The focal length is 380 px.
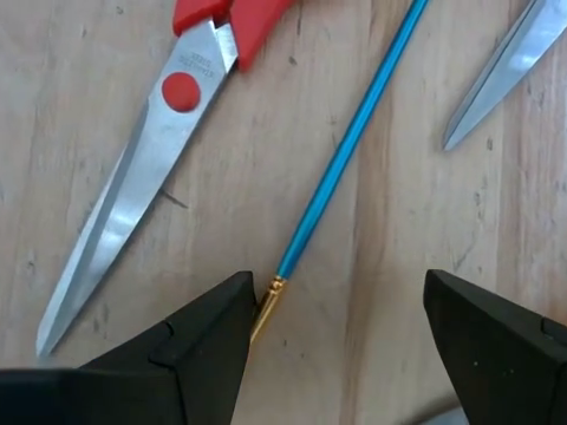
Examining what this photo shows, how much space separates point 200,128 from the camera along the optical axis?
10.0cm

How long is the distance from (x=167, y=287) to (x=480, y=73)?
10.5 cm

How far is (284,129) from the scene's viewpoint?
10.2 centimetres

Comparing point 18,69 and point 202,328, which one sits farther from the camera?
point 18,69

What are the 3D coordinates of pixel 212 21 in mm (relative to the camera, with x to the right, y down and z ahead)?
(-18, -48, 98)

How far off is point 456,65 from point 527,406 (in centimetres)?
8.7

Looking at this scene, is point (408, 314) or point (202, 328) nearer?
point (202, 328)

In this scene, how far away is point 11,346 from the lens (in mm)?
96

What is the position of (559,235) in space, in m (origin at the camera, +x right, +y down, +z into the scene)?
(0.084, 0.007, 0.111)

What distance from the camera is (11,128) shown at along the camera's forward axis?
95 millimetres

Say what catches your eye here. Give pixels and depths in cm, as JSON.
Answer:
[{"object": "loose blue brush", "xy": [349, 132], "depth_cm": 10.2}]

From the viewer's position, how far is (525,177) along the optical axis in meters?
0.109

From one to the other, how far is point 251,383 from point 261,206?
1.89 inches

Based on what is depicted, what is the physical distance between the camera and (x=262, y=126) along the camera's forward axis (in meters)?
0.102

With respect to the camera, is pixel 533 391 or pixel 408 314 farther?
pixel 408 314

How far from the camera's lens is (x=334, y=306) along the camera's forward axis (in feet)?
0.344

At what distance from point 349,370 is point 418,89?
0.081 meters

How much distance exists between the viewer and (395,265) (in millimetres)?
106
